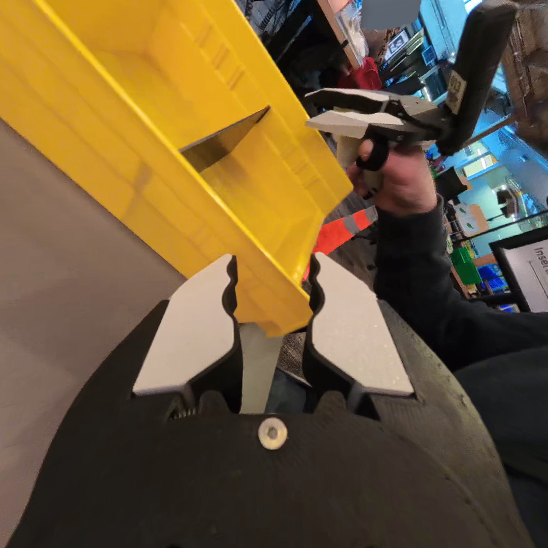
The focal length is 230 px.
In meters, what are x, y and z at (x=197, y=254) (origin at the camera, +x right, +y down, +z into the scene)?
(-0.056, -0.014, 0.167)

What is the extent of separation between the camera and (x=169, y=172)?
0.122m

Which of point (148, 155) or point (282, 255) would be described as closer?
point (148, 155)

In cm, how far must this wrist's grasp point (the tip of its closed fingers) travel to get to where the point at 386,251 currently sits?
28.2

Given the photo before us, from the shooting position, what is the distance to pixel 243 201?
11.27 inches

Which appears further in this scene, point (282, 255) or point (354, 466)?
point (282, 255)

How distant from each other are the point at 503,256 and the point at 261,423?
2.101 ft

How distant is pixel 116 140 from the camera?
0.120 m

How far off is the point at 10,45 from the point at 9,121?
0.190 ft

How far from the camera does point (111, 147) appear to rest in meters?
0.125

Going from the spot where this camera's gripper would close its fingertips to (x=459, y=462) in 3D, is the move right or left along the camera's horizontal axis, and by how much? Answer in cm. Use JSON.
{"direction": "right", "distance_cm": 3.8}

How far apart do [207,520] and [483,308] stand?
463 mm

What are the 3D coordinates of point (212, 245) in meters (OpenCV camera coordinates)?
(-0.041, -0.019, 0.153)

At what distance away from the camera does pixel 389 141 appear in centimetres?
25.8

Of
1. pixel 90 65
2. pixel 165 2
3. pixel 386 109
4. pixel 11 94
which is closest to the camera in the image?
pixel 90 65

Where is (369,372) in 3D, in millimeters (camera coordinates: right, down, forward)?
(27, 28, 65)

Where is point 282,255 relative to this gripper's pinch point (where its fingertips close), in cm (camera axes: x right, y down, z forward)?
(0.9, -1.1, 12.5)

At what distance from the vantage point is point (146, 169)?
12.7 centimetres

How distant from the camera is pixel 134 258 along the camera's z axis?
0.596ft

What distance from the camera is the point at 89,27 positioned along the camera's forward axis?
19.3cm

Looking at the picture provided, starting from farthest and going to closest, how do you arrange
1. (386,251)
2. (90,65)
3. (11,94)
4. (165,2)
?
1. (386,251)
2. (165,2)
3. (11,94)
4. (90,65)

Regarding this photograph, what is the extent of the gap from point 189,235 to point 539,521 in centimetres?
30.6

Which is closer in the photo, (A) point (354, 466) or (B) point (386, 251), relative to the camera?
(A) point (354, 466)

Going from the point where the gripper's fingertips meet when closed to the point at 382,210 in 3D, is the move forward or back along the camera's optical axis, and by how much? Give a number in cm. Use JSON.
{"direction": "forward", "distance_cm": 19.6}

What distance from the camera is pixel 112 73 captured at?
218 millimetres

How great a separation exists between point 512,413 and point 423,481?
0.826 ft

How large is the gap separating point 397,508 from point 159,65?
390 millimetres
